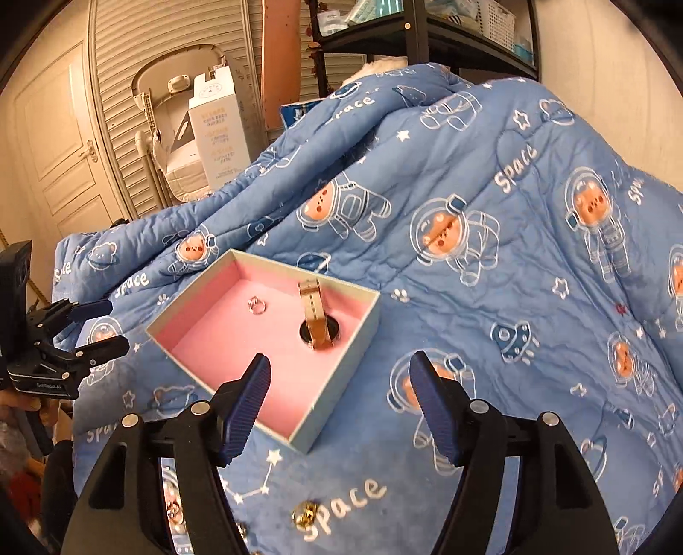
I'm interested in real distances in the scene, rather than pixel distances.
How far apart, point to point, are the spot at pixel (392, 410) and the spot at pixel (169, 227)?
Answer:
approx. 375 mm
What distance separates the spot at pixel (169, 227) from the camera?
Answer:
approx. 322 mm
hey which is further back, the spot at pixel (439, 295) or the tan strap @ (313, 308)
Answer:
the spot at pixel (439, 295)
In terms of distance from the camera, by what margin does the spot at pixel (288, 289) exceed the spot at pixel (260, 495)?
Answer:
approx. 150 mm
I'd like to know the distance between the spot at pixel (260, 495) and the tan strap @ (313, 308).
Answer:
approx. 167 mm
What's the distance to the spot at pixel (462, 423) from the camera position?
Answer:
approx. 65 mm
Range to the spot at pixel (189, 402)?
Answer:
approx. 210 mm
